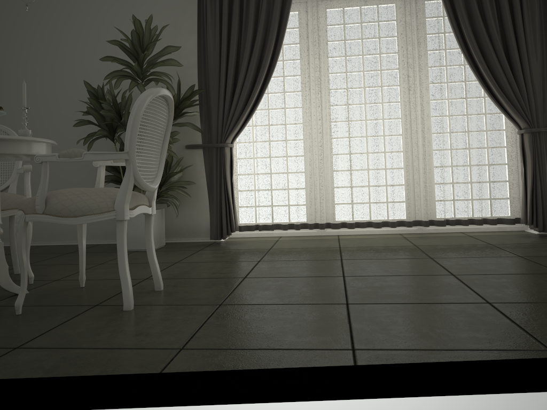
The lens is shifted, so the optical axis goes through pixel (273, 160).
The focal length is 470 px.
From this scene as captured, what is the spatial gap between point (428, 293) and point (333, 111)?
2523 millimetres

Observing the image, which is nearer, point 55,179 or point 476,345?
point 476,345

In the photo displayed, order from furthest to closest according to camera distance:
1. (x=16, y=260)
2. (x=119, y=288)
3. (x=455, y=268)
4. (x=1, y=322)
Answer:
(x=16, y=260)
(x=455, y=268)
(x=119, y=288)
(x=1, y=322)

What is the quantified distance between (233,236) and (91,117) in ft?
6.36

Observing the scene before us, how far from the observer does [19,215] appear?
217 cm

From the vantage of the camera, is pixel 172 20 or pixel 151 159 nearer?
pixel 151 159

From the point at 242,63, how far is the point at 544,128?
2.74m

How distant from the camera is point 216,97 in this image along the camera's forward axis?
14.8 ft

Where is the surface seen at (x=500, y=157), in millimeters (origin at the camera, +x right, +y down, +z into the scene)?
(2116, -30, 4391)

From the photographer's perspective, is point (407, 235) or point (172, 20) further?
point (172, 20)

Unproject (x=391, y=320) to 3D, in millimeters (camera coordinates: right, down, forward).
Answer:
(469, 633, 1868)

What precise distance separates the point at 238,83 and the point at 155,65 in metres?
0.81

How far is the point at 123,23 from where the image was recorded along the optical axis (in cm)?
493

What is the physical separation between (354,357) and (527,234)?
3.54 m

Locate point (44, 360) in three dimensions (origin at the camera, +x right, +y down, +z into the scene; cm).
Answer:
(-76, 66, 156)

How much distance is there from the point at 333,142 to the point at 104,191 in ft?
8.64

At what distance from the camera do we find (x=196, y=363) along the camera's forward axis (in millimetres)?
1491

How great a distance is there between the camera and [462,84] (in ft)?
14.4

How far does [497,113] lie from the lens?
4359 mm

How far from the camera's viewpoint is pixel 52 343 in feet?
5.72

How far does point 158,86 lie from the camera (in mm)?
4853

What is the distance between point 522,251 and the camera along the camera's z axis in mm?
3404

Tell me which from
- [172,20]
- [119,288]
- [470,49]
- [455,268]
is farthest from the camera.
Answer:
[172,20]
